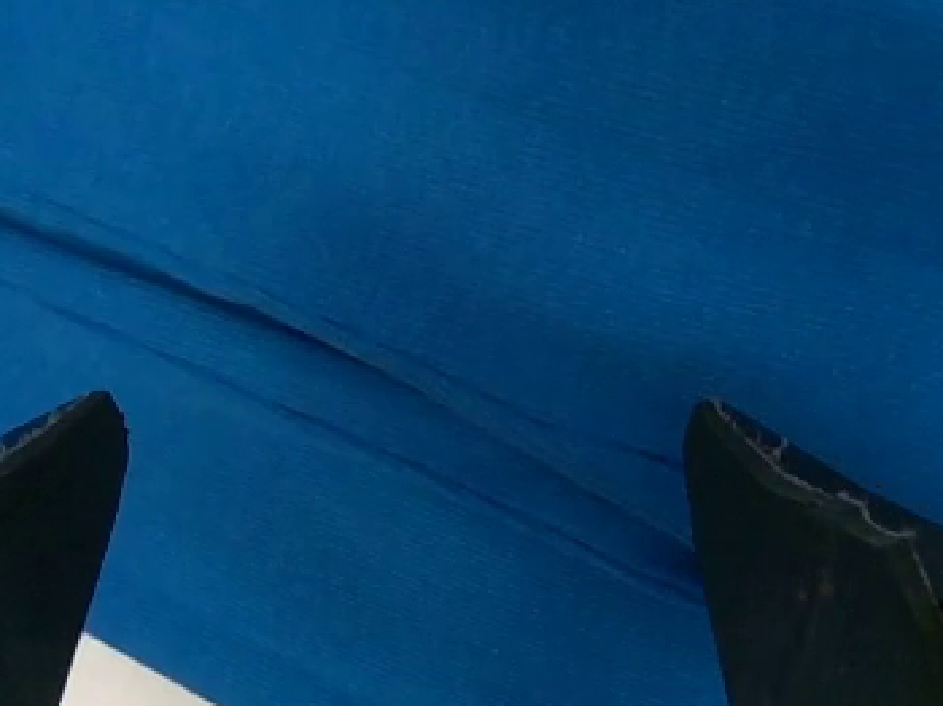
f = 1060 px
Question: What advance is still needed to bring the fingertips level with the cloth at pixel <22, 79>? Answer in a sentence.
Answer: Projected onto the approach axis, the distance from the fingertips to the cloth at pixel <22, 79> comes to 9.0 cm.

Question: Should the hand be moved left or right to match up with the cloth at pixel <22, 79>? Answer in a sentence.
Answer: The side of the gripper that the cloth at pixel <22, 79> is on is the left.

